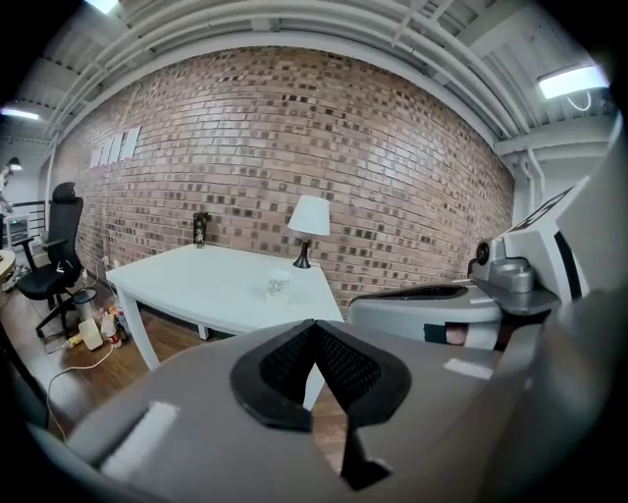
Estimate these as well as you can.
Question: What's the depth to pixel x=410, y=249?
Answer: 98.7 cm

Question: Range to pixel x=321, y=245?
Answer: 91.4 cm

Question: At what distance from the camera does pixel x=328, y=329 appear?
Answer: 9.1 cm

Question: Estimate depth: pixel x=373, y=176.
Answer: 85.9 cm

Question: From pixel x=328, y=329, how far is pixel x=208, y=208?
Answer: 103.0 cm

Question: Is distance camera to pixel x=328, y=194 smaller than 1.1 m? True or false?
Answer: True

